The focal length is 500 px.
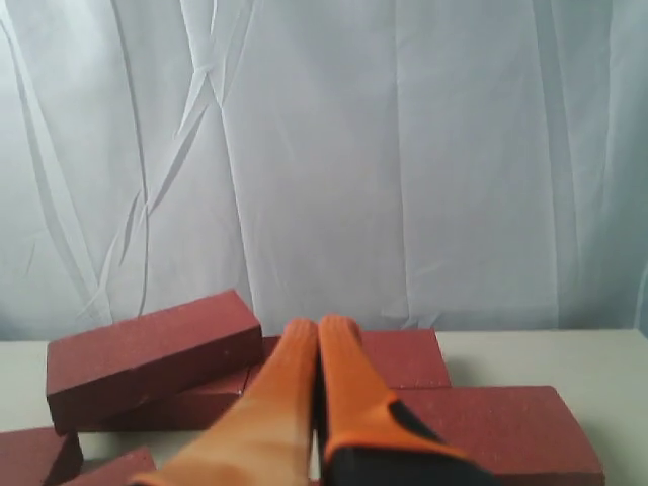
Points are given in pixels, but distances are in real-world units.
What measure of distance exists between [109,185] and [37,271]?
20.5 centimetres

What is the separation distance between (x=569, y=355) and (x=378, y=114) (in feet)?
1.367

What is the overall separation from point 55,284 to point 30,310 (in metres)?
0.072

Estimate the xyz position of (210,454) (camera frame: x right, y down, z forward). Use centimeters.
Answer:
(-1.4, 3.0, 6.5)

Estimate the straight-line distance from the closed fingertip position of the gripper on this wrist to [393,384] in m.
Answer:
0.483

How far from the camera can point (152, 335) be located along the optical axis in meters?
0.608

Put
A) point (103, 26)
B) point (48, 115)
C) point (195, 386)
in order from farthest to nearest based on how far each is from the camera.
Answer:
point (48, 115) → point (103, 26) → point (195, 386)

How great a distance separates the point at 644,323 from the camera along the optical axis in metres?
0.744

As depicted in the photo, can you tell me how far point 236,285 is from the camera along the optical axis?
2.577ft

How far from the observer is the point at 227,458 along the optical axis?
6.3 centimetres

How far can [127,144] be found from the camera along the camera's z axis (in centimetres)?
72.5

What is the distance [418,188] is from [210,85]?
1.061ft

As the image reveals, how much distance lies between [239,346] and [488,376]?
1.064 feet

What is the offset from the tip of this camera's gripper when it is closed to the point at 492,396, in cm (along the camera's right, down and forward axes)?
(18.4, 15.6, 42.0)

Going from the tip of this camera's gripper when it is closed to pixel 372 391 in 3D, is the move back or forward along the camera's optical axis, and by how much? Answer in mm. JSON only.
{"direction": "back", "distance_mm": 37}

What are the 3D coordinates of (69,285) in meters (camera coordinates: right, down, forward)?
(-0.409, 0.102, 0.815)

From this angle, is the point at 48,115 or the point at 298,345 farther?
the point at 48,115

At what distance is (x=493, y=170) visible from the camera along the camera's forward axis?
692 mm

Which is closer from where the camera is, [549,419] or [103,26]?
[549,419]

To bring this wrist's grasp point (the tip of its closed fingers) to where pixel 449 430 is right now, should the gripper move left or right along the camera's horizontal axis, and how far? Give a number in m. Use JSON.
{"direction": "right", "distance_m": 0.126}

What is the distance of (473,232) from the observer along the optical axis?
28.50 inches

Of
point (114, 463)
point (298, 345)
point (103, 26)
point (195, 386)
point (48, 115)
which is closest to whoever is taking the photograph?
point (298, 345)

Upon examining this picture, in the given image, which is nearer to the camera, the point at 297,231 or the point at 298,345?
the point at 298,345

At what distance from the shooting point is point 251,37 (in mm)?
660

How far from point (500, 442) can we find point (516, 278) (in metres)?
0.314

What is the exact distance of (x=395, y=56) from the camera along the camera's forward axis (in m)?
0.653

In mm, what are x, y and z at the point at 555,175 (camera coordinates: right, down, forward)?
(320, -63, 688)
